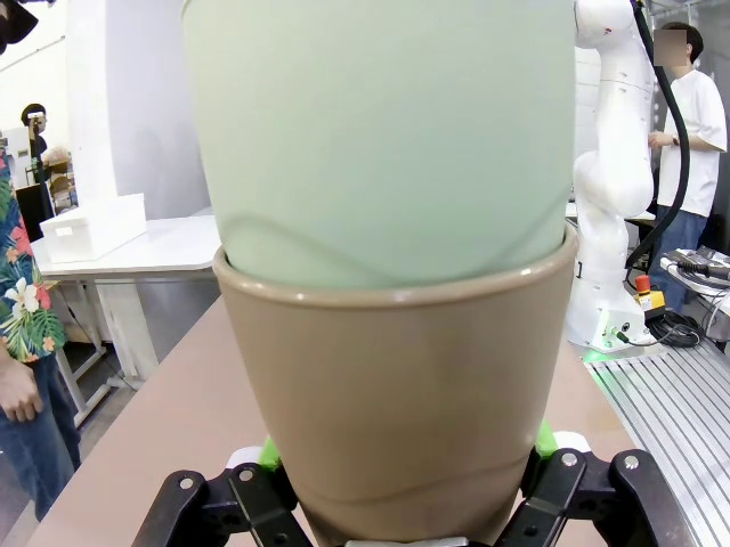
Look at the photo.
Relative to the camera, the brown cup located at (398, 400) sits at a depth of 6.7 centimeters.
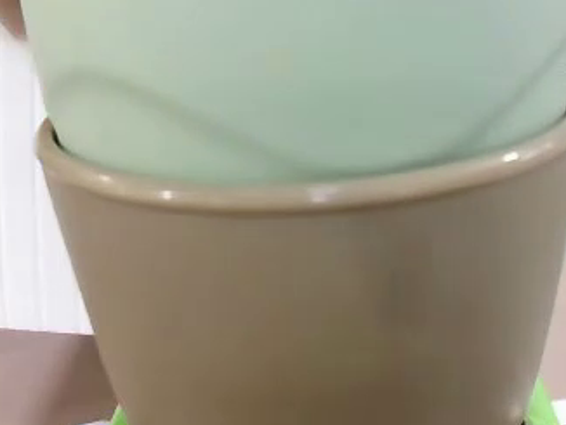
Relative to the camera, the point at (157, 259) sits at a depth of 6.9 centimeters.
